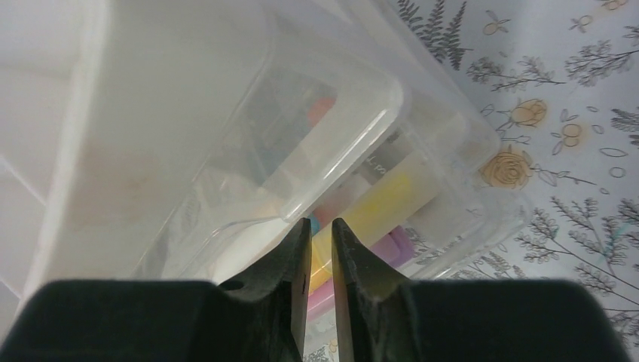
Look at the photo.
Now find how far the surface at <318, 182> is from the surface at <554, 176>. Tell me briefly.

The surface at <554, 176> and the surface at <318, 182> are 15.5 cm apart.

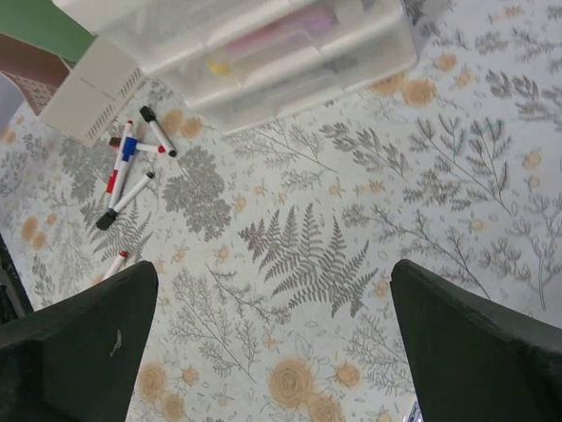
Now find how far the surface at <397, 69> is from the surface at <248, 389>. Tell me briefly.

The surface at <248, 389> and the surface at <397, 69> are 34.8 cm apart.

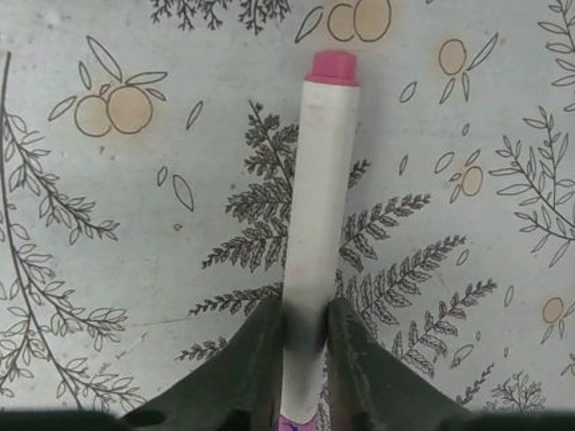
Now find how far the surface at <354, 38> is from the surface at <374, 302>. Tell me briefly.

The surface at <374, 302> and the surface at <354, 38> are 7.0 cm apart.

